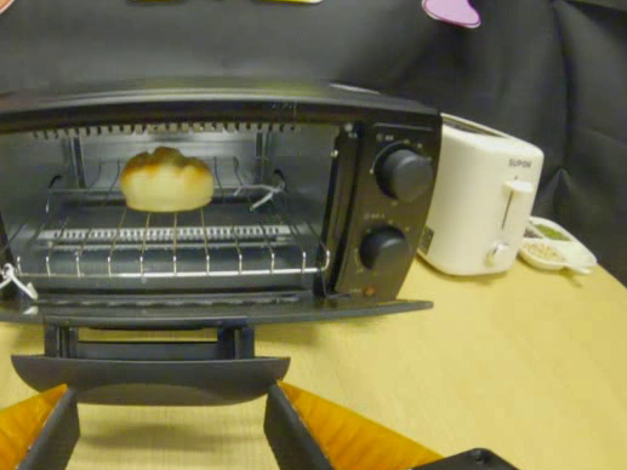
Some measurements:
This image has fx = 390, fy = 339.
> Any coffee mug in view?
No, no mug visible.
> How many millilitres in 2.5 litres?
2500 mL
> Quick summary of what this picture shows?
A black toaster oven with its door open and a bread-like item on the wire rack sits on a light wood-look table, with a white toaster to its right and gripper fingers at the bottom edge.
> How much more depth does the white toaster at column 480, row 198 have than the door handle at column 150, row 377? No need to be exact.
Looks like 0.24 metres.
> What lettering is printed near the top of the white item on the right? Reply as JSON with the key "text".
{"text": "SUPOR"}
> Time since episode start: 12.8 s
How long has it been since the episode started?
It has been 12.8 s since the episode started.
